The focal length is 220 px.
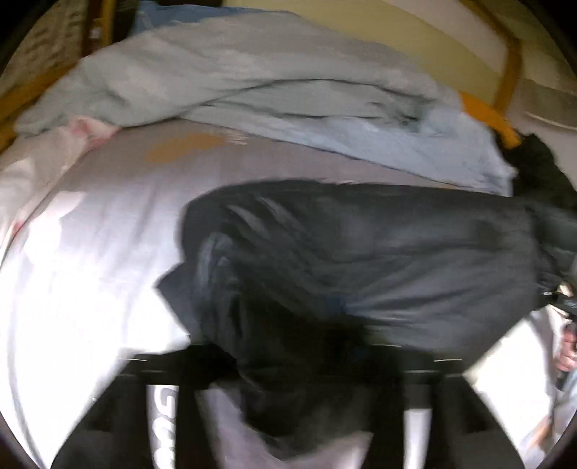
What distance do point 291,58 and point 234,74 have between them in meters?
0.125

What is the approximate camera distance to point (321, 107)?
401 millimetres

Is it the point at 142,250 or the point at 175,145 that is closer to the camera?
the point at 142,250

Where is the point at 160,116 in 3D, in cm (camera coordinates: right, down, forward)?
(-26.4, -26.1, 36.2)

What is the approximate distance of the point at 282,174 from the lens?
29.8cm

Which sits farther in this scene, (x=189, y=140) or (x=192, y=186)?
(x=189, y=140)

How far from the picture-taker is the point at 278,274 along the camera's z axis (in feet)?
0.504

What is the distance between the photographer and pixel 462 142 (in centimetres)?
42.1

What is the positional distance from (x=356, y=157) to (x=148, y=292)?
0.386 metres

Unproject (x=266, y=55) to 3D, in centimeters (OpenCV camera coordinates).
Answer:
(-3.8, -38.1, 33.9)

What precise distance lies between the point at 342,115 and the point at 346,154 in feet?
0.376

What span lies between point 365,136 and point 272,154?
0.195 meters

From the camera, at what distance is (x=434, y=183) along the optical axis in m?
0.376

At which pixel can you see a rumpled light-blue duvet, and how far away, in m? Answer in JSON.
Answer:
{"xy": [252, 79], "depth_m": 0.355}

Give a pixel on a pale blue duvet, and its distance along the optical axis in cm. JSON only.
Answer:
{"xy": [273, 86], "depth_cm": 38.2}

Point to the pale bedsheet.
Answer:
(90, 252)

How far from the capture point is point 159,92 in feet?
1.066

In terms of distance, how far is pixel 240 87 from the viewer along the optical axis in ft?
1.192

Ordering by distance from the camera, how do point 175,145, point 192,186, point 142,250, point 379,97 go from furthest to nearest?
point 379,97 > point 175,145 > point 192,186 > point 142,250

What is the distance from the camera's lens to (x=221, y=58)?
32.7 centimetres
